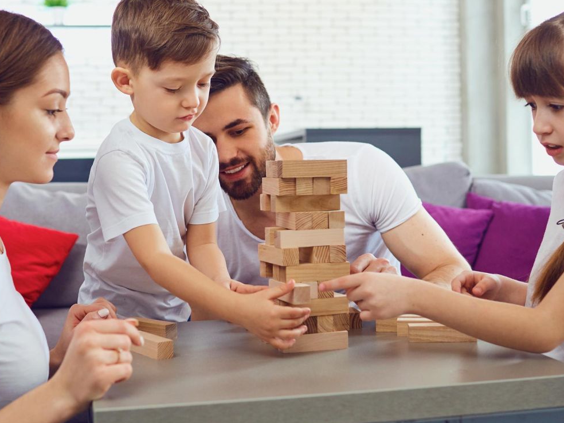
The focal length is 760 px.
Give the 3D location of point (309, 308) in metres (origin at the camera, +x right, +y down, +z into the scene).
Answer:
(0.04, 0.15, 1.23)

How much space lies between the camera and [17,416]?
1.02 m

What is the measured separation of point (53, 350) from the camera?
4.72 feet

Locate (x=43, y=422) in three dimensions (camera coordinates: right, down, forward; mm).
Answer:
(-321, 285, 1021)

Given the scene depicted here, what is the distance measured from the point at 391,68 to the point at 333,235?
725 centimetres

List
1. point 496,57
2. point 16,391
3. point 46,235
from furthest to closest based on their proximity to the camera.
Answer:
1. point 496,57
2. point 46,235
3. point 16,391

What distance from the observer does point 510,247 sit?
309cm

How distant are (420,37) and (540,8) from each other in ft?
4.12

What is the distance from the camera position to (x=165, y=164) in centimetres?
166

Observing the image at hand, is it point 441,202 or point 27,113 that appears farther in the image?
point 441,202

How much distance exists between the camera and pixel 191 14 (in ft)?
5.21

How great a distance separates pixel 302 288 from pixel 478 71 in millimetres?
7447

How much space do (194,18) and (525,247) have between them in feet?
6.38

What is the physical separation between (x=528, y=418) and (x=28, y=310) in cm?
79

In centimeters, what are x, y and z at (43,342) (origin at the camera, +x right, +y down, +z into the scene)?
(-40, 22, 126)

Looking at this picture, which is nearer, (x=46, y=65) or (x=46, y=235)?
(x=46, y=65)

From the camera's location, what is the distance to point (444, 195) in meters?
3.53

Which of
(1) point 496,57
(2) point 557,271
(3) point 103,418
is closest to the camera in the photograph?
(3) point 103,418

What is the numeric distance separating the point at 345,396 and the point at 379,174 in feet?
4.00

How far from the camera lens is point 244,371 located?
1124 mm

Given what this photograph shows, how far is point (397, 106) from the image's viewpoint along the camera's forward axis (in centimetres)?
831

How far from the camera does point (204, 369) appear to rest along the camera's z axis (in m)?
1.14

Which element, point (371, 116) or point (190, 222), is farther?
point (371, 116)
